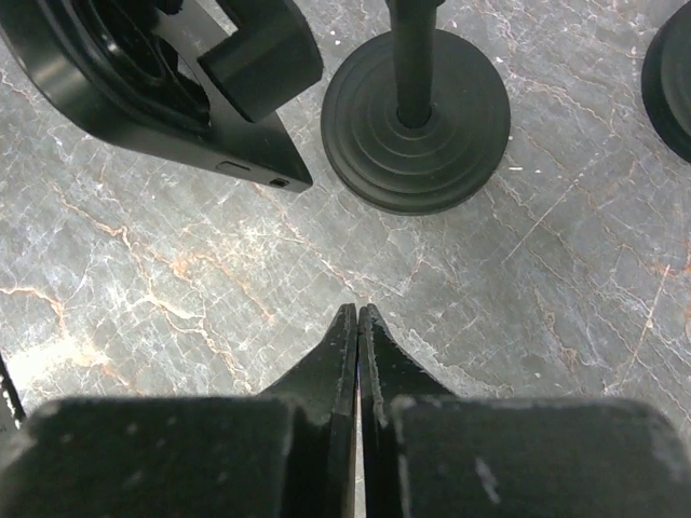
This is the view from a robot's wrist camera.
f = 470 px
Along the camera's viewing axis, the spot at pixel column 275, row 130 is 15.0cm out.
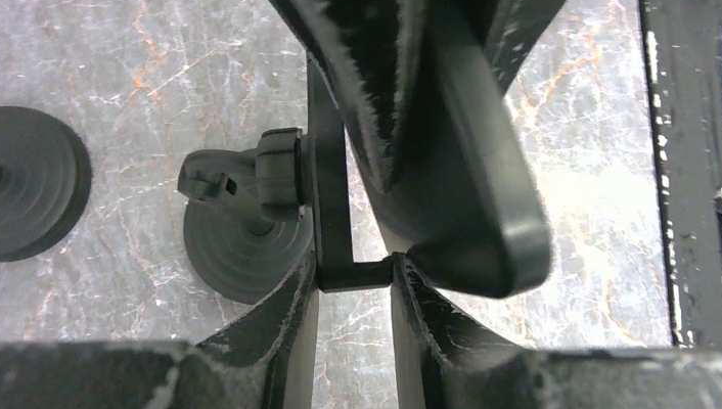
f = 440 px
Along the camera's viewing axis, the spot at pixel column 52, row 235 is 31.0cm out.
